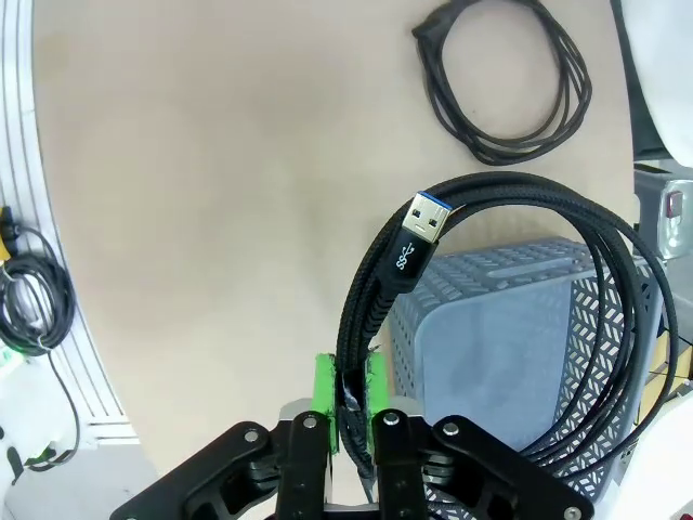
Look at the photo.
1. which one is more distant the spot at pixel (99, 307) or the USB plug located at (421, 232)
the spot at pixel (99, 307)
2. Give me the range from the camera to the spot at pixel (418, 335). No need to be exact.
approx. 23 centimeters
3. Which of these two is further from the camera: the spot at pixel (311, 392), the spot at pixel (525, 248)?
the spot at pixel (311, 392)
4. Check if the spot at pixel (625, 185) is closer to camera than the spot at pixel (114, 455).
yep
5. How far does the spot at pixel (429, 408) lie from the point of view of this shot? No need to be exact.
approx. 39 centimeters
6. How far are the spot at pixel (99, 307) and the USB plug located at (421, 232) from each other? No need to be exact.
approx. 33 centimeters
